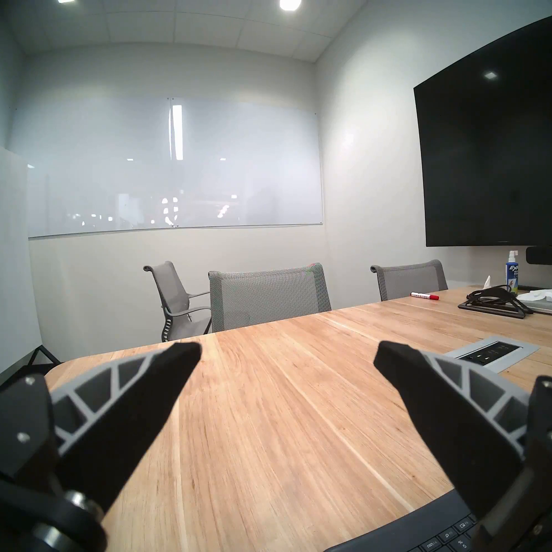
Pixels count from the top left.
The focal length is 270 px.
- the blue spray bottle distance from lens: 101.8 centimeters
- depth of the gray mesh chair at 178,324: 153.9 centimeters
